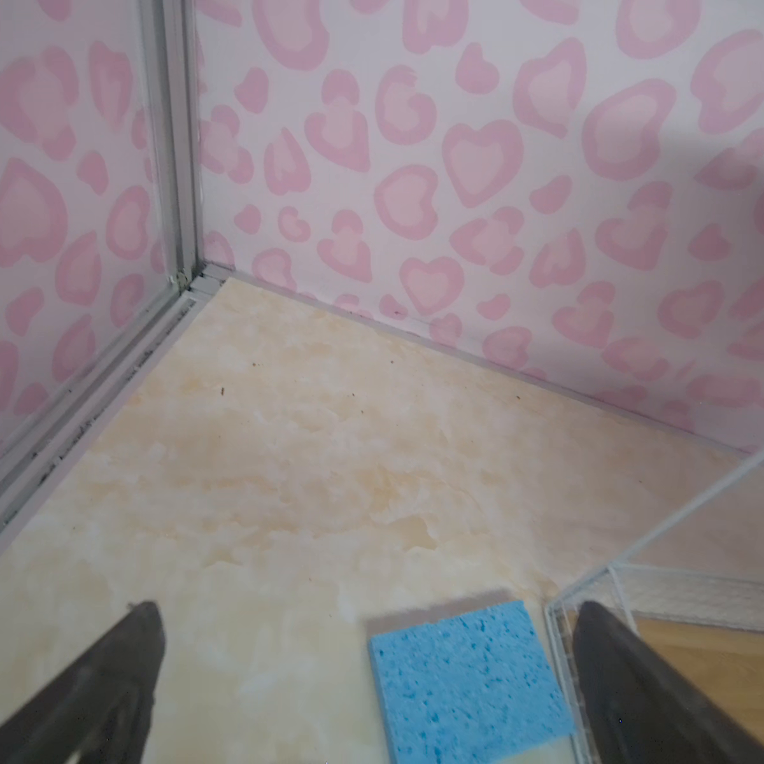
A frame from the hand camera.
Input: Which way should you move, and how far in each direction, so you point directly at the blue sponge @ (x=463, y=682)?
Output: 6.5 cm to the right / 19.5 cm down
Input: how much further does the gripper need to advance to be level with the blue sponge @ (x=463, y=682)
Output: 10.1 cm
